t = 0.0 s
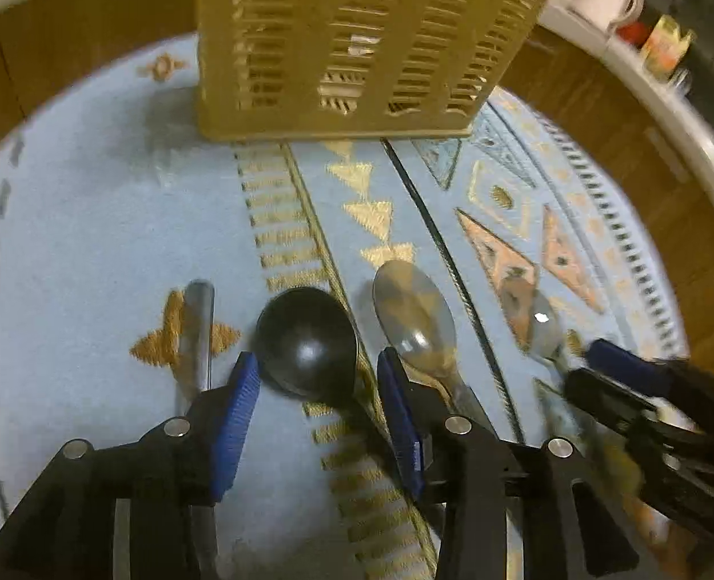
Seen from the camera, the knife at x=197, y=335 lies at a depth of 124 mm.
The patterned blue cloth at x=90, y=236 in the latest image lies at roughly 125 mm from the camera.
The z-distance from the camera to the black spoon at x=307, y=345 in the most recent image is 114 mm.
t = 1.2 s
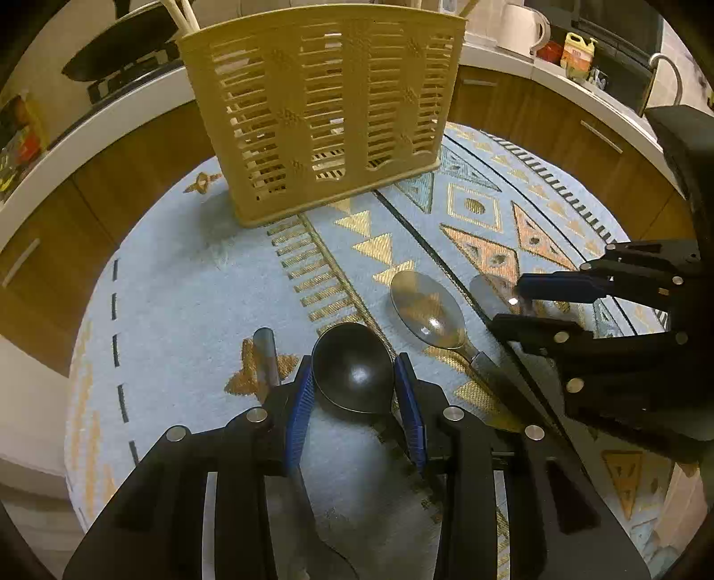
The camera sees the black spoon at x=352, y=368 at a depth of 113 mm.
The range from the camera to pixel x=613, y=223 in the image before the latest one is 244 mm.
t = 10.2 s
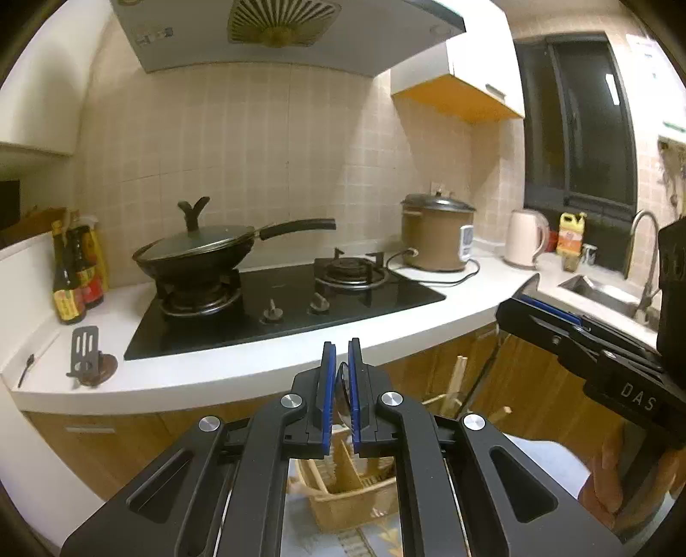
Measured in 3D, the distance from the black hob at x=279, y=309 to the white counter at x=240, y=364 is 164 mm.
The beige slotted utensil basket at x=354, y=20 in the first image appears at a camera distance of 120 mm.
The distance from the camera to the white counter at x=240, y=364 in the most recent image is 374 mm.
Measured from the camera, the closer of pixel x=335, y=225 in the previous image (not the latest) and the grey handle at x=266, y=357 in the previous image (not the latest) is the grey handle at x=266, y=357 in the previous image (not the latest).
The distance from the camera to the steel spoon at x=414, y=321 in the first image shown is 146 mm.
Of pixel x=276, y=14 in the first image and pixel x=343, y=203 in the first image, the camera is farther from pixel x=343, y=203 in the first image.
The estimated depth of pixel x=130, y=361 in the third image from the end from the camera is 112 mm.
